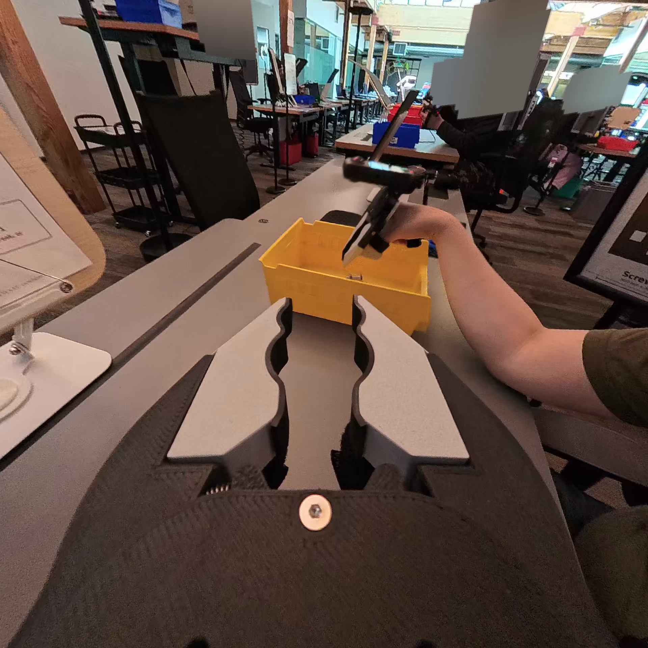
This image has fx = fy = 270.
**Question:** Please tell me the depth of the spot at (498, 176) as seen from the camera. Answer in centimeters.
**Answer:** About 176.3 cm

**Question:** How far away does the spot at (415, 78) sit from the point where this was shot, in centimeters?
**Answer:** About 453.7 cm

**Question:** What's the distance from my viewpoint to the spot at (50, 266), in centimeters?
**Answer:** About 29.4 cm

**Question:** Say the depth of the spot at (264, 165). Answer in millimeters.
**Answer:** About 4163 mm

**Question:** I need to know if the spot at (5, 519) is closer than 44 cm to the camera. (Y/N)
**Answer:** Y

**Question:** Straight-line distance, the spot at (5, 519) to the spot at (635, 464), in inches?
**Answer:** About 33.2 in

